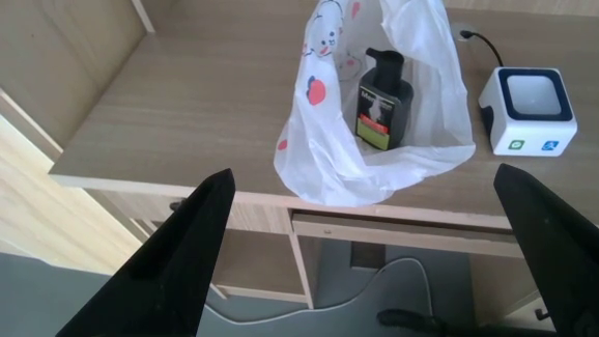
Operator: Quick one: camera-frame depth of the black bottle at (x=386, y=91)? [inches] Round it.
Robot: Its depth is about 16 in.
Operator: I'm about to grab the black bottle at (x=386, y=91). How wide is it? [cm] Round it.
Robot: That'd be about 7 cm.
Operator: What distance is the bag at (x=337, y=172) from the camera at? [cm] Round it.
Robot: That's 37 cm.
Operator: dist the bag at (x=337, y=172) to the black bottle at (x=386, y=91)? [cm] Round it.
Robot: That's roughly 12 cm.
